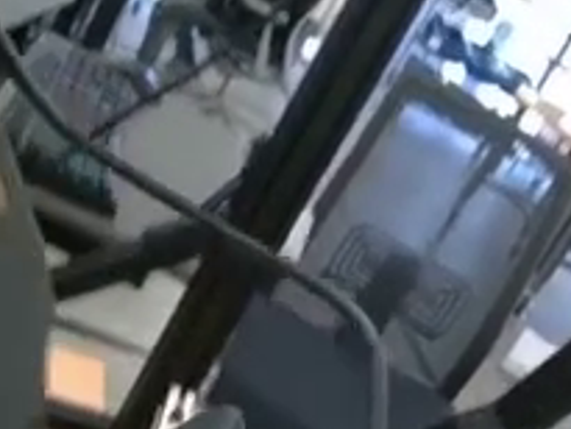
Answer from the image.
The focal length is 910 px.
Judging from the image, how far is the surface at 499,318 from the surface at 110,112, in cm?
107.8 cm or so.
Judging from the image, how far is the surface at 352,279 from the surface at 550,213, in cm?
46.1 cm or so.
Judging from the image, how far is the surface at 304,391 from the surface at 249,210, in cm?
111.2 cm or so.
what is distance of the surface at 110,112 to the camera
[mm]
It's roughly 1146 mm from the lens.
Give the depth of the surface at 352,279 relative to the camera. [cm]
191.4 cm, roughly.
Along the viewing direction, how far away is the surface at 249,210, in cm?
About 59.4 cm.
